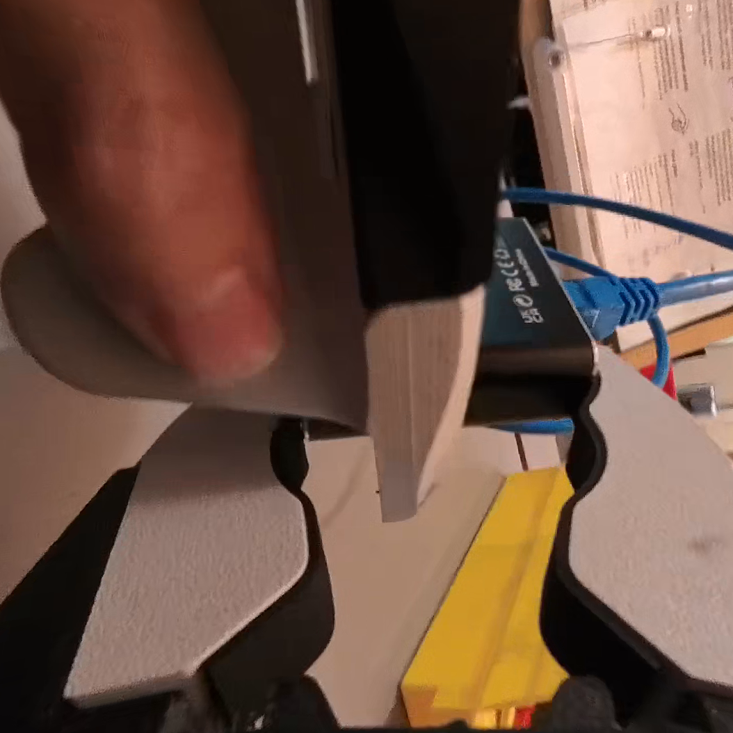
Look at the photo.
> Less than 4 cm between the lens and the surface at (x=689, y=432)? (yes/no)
No
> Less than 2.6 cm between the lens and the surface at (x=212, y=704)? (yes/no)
No
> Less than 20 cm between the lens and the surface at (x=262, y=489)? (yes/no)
Yes
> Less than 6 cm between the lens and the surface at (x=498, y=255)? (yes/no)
No
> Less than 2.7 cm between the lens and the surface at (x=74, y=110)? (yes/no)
No
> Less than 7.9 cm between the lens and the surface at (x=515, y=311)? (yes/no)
No
